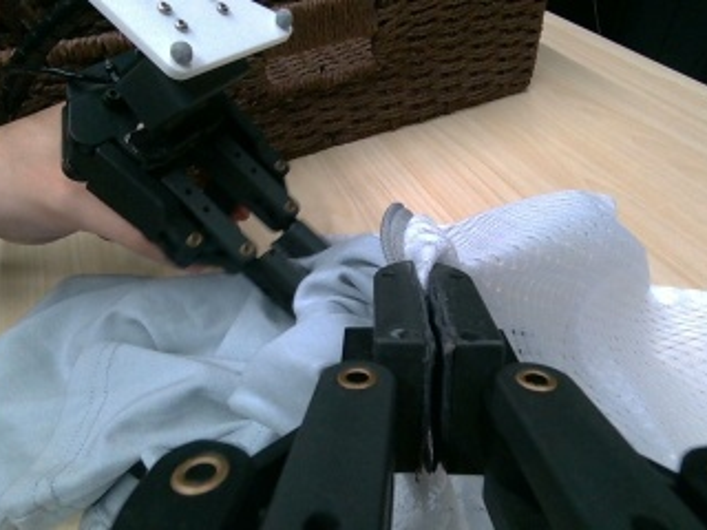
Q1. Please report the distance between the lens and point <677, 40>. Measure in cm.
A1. ~119.1 centimeters

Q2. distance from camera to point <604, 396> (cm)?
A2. ~20.7 centimeters

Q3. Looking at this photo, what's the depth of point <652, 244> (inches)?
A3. ~11.4 inches

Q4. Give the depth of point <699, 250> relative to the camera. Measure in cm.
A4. ~28.3 centimeters

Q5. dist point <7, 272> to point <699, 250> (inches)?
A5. ~17.4 inches

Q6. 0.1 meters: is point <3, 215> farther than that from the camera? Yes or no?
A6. yes

